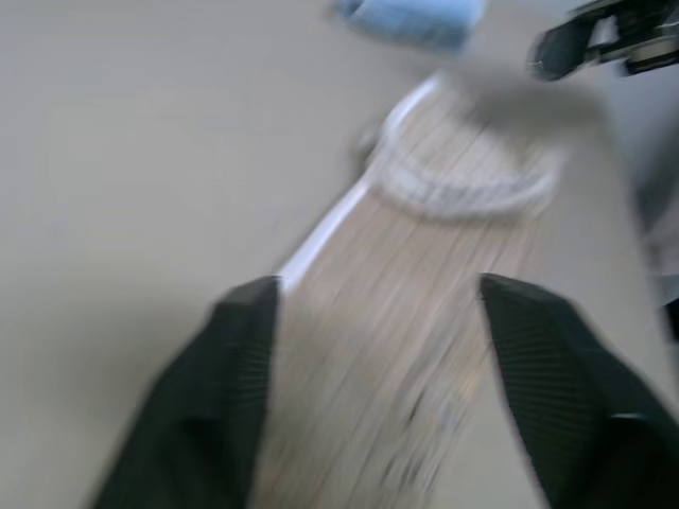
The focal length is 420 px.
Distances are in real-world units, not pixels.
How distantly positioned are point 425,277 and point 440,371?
51 millimetres

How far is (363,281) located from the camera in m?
0.203

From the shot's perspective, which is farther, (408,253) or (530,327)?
(408,253)

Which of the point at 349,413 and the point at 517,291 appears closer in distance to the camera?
the point at 517,291

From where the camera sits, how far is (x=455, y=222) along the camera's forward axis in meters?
0.243

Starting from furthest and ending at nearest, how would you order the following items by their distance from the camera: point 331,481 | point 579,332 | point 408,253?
1. point 408,253
2. point 331,481
3. point 579,332

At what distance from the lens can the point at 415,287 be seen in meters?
0.207

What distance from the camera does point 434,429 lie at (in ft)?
0.531

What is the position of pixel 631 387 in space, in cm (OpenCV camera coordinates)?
(4.4, 2.0, 6.3)

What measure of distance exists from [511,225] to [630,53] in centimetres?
12.4

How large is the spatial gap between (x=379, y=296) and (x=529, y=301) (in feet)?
0.392

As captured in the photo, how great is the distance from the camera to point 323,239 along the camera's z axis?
21.8cm

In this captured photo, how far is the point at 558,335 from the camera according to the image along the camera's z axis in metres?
0.070

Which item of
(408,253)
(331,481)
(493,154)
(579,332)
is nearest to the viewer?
(579,332)

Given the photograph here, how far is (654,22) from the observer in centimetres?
24.1

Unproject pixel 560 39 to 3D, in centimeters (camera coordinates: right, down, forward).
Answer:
(12.5, -12.3, 23.5)

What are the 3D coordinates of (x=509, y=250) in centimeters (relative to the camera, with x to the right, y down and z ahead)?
(9.7, -0.3, 24.0)

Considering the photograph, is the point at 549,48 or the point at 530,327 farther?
the point at 549,48

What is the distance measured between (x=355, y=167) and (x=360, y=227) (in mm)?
57

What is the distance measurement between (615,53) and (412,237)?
6.52 inches

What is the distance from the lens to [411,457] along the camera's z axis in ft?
0.503

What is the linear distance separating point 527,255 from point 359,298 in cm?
11.0

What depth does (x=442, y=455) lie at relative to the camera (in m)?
0.155
